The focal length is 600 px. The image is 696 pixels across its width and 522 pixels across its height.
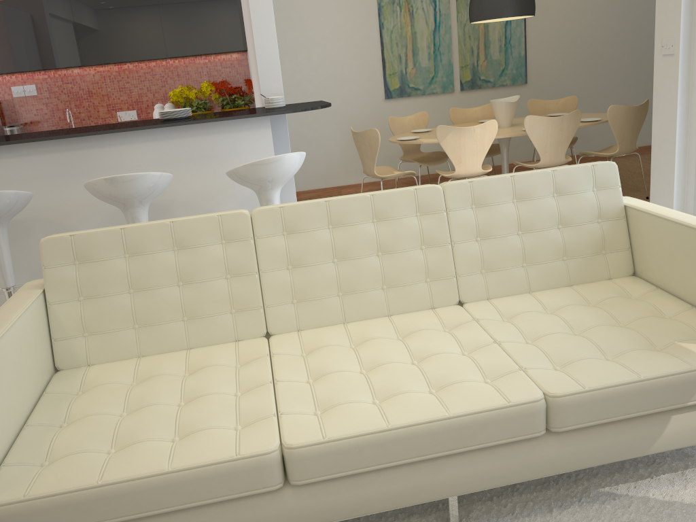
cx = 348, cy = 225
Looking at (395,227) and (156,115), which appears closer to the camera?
(395,227)

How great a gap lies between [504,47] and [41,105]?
512 centimetres

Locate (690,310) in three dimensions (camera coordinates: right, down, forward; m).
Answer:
(1.25, 0.31, 2.20)

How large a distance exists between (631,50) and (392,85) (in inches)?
118

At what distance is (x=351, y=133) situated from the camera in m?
6.90

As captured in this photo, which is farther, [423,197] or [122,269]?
[423,197]

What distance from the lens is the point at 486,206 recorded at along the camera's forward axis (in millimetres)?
2482

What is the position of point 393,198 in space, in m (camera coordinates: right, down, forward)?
(0.18, -0.11, 2.42)

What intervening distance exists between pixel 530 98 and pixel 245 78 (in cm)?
336

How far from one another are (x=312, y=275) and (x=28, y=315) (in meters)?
1.01

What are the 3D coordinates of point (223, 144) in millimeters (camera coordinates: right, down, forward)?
(-755, -490, 3640)

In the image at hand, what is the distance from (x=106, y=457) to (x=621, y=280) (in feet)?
6.72

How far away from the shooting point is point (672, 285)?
2339 mm

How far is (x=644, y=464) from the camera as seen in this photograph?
2070 millimetres

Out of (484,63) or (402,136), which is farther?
(484,63)

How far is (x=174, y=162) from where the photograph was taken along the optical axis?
3615 millimetres

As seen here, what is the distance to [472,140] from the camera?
4.90m

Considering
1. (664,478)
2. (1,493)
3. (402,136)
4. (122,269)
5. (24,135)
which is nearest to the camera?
(1,493)

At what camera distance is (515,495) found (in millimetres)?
1986

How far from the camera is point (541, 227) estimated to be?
8.24 feet

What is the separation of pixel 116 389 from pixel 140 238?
56cm

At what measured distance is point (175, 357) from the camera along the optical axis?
7.32 feet

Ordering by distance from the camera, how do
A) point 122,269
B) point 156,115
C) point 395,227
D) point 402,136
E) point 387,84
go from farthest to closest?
point 387,84 > point 156,115 > point 402,136 > point 395,227 > point 122,269
